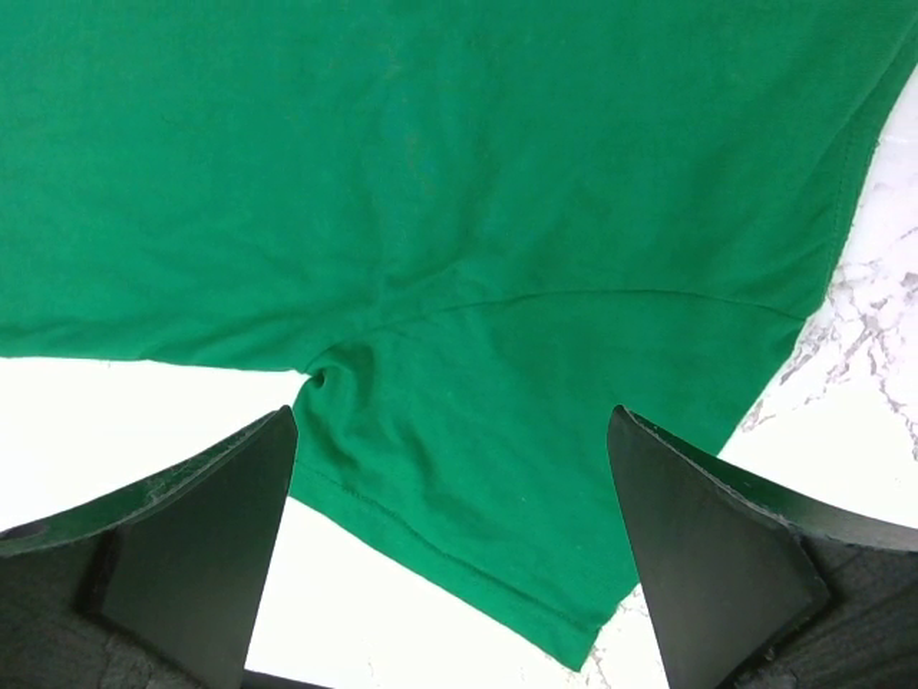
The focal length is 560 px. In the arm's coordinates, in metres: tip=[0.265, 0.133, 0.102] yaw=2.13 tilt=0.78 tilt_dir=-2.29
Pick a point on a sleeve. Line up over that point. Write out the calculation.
Sleeve: pixel (453, 424)
Where the gripper would land: (511, 369)
Gap right in the picture ≈ -0.025 m
Gap up in the picture ≈ -0.026 m
Picture right, in the arm's axes = (cos(yaw), sin(yaw)) = (cos(2.13), sin(2.13)) = (-0.531, 0.848)
Picture up, in the arm's axes = (-sin(yaw), cos(yaw)) = (-0.848, -0.531)
Move = gap right × picture right + gap up × picture up = -0.025 × (-0.531, 0.848) + (-0.026) × (-0.848, -0.531) = (0.035, -0.007) m
New position = tip + move = (0.265, 0.133) + (0.035, -0.007) = (0.300, 0.126) m
Length of the move = √(0.035² + (-0.007)²) = 0.036 m
Lined up to begin with (within 0.02 m)? 0.036 ≥ 0.02, so no
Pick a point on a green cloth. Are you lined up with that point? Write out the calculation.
Green cloth: pixel (511, 218)
Where the gripper would land: (511, 369)
Gap right in the picture ≈ 0.000 m
Gap up in the picture ≈ 0.061 m
Picture right, in the arm's axes = (cos(yaw), sin(yaw)) = (cos(2.13), sin(2.13)) = (-0.531, 0.848)
Picture up, in the arm's axes = (-sin(yaw), cos(yaw)) = (-0.848, -0.531)
Move = gap right × picture right + gap up × picture up = 0.000 × (-0.531, 0.848) + 0.061 × (-0.848, -0.531) = (-0.052, -0.032) m
New position = tip + move = (0.265, 0.133) + (-0.052, -0.032) = (0.213, 0.101) m
Length of the move = √((-0.052)² + (-0.032)²) = 0.061 m
Lined up (within 0.02 m)? 0.061 ≥ 0.02, so no
